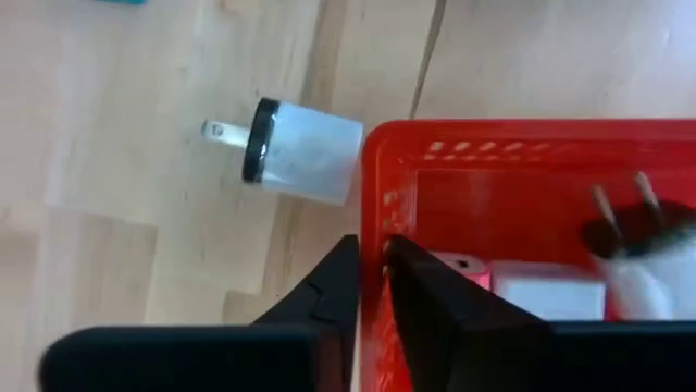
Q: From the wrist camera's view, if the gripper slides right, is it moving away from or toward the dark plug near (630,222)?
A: toward
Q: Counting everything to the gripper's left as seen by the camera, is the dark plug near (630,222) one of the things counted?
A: no
